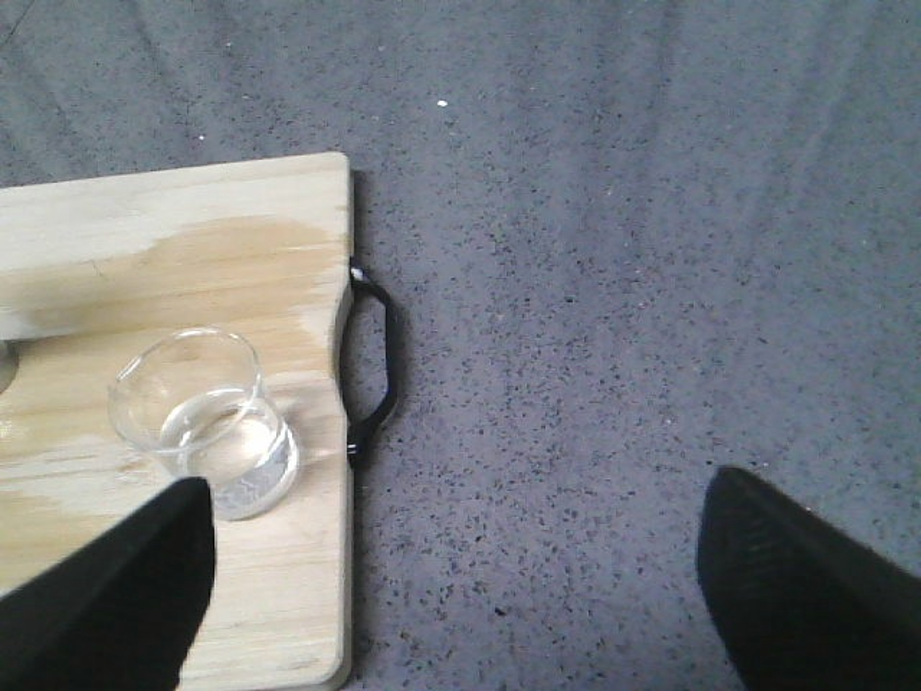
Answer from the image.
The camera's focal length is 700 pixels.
Estimate depth: the black handle at (370, 367). No need to be exact. The z-distance from the camera to the black handle at (370, 367) is 33 centimetres.
What lateral correction lines the TCP up with the black handle at (370, 367)? No need to be exact. The lateral move that lines the hand up with the black handle at (370, 367) is 4 centimetres to the left.
